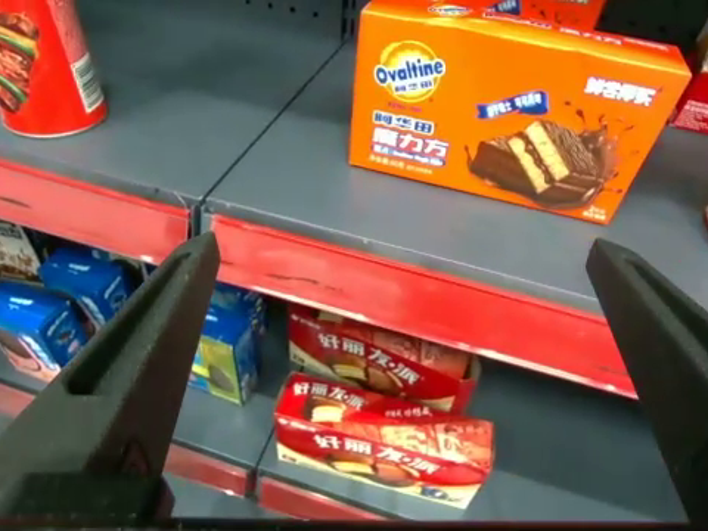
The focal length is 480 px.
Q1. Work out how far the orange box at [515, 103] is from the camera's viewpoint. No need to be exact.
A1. 28 centimetres

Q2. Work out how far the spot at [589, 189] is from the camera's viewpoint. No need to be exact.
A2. 30 centimetres

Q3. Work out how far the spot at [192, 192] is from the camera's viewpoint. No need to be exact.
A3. 31 centimetres

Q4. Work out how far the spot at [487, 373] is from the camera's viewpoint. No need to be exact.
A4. 72 centimetres

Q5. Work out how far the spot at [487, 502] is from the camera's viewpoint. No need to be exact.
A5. 60 centimetres

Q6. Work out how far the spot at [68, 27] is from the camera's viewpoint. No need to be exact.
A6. 31 centimetres

